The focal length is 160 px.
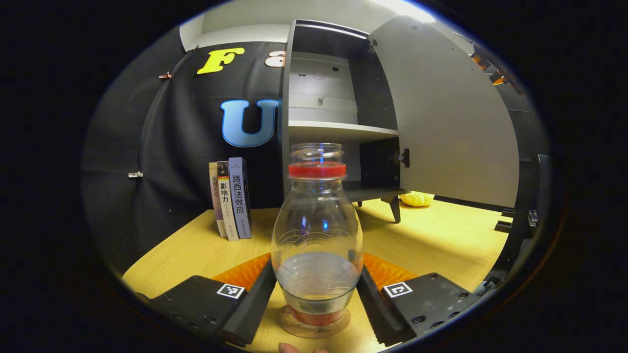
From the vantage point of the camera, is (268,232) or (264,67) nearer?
(268,232)

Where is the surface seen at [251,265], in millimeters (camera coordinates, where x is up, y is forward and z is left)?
(-78, 101, 48)

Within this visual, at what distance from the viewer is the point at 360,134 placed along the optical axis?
0.429m

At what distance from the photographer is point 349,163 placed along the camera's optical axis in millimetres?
646

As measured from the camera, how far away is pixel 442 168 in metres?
0.273

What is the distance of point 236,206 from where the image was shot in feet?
1.271

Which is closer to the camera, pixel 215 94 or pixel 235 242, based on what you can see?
pixel 235 242

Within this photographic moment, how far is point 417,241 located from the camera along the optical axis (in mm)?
322

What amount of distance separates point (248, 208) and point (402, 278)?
472mm

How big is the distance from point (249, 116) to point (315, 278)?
0.805m

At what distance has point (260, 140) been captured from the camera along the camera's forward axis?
0.714 m

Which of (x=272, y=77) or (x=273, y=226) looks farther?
(x=272, y=77)

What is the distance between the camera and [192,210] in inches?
25.38

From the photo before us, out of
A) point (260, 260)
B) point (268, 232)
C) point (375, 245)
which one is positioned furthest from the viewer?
point (268, 232)

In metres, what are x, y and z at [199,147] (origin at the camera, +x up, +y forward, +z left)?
(0.178, 0.627, 0.569)

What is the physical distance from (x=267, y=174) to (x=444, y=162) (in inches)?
28.08

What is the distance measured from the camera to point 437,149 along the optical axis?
28.1 cm

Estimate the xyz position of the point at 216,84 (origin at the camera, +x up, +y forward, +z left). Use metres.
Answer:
(0.603, 0.602, 0.542)

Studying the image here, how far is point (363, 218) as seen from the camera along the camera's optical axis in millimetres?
533

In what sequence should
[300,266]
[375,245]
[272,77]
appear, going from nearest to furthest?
1. [300,266]
2. [375,245]
3. [272,77]

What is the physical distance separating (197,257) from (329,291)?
371 millimetres

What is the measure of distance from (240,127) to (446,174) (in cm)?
83.1

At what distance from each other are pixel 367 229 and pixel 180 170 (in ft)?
2.956
